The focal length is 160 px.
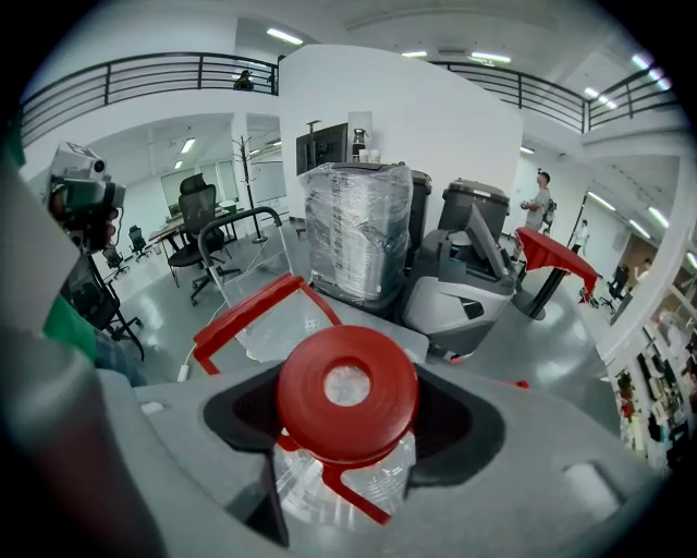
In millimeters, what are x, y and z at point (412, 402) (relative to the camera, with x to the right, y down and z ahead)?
(35, 66, 75)

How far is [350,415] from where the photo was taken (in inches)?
2.90

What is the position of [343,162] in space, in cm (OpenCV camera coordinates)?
(-2.9, -67.2, 82.6)

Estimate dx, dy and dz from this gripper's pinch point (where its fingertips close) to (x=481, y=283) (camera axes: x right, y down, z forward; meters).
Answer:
(0.611, -0.038, 0.523)

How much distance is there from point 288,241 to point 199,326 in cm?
184.8

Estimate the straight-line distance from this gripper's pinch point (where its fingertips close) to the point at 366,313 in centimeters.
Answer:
102.0

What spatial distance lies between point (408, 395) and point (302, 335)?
96.7 centimetres

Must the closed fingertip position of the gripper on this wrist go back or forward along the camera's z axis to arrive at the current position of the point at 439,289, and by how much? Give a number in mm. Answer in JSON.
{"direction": "forward", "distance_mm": 660}

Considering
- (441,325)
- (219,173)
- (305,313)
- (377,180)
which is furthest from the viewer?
(219,173)

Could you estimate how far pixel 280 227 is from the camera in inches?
38.97

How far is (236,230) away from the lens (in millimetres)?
2846

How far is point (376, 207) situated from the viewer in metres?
0.83

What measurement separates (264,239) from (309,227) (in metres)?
2.01

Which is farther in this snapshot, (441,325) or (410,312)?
(410,312)

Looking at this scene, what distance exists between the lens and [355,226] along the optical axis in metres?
0.91

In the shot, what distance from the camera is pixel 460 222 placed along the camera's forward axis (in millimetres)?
1194

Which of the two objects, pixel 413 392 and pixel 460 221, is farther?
pixel 460 221

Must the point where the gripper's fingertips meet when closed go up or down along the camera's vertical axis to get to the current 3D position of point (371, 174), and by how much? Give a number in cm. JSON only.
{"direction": "up", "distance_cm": 58.7}

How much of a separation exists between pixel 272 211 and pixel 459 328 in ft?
4.22

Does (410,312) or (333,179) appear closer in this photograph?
(333,179)

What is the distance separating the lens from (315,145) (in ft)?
6.49

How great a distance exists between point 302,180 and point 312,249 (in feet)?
1.59

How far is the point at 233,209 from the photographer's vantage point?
5.66m

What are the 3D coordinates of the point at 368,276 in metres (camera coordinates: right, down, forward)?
(0.127, -0.028, 1.035)

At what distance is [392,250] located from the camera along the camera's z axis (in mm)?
988

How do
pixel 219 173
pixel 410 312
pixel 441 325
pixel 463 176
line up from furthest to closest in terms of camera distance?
pixel 219 173 → pixel 463 176 → pixel 410 312 → pixel 441 325

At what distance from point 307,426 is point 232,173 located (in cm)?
985.4
